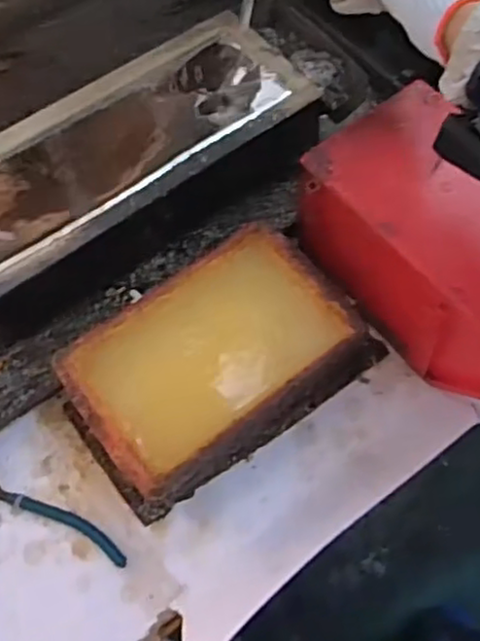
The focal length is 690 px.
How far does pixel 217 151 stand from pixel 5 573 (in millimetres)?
359

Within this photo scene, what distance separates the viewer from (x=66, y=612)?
1.655 ft

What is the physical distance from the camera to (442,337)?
0.49m

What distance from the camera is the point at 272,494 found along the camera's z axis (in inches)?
20.42

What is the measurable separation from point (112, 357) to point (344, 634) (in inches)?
33.32

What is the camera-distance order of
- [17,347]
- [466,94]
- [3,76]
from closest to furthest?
[466,94] → [17,347] → [3,76]

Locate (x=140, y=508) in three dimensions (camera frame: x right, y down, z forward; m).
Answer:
(-0.073, 0.139, 0.523)

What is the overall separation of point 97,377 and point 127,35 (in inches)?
16.72

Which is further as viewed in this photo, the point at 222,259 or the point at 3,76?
the point at 3,76

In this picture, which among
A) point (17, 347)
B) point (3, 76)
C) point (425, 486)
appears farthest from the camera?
point (425, 486)

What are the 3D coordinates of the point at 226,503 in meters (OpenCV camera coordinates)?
(-0.009, 0.136, 0.521)

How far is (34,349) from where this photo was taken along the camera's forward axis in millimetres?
592

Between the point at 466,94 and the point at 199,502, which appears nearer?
the point at 466,94

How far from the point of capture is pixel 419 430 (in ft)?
1.76

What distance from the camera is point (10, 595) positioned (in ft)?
1.68

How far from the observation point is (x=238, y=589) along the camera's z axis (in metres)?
0.49

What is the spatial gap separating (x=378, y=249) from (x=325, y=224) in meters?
0.06

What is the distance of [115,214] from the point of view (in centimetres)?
54.5

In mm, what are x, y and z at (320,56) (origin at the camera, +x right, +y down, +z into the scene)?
(72, -238, 605)

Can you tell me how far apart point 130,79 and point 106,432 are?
1.042 feet

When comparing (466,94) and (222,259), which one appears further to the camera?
(222,259)

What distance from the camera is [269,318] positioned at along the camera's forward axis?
519 mm

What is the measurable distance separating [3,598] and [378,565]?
2.940 ft
